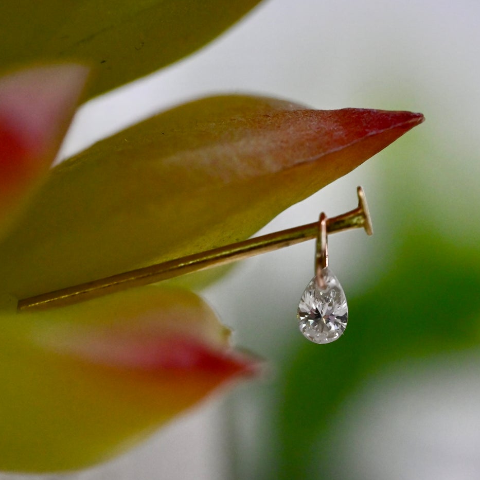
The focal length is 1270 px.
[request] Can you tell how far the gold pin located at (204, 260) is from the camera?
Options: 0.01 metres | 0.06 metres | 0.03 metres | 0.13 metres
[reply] 0.06 metres
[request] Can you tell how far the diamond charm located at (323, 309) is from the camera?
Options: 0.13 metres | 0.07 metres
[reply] 0.07 metres
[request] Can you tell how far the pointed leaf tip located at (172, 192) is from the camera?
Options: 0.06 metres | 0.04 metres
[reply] 0.06 metres
